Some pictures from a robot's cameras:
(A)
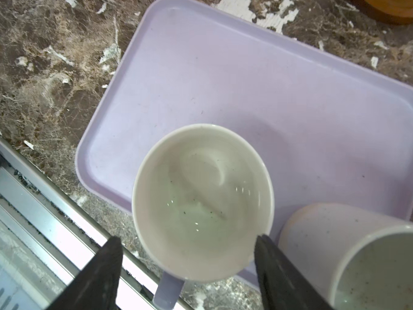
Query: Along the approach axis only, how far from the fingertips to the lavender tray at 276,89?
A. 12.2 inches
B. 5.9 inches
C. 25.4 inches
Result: B
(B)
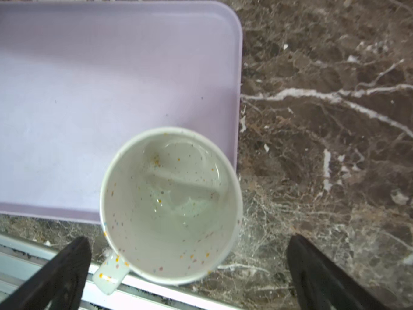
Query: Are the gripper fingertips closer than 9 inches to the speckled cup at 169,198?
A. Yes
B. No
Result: A
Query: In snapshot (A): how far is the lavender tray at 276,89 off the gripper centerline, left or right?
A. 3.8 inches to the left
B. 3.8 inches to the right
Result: B
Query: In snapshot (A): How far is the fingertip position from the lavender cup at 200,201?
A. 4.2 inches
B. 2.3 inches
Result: A
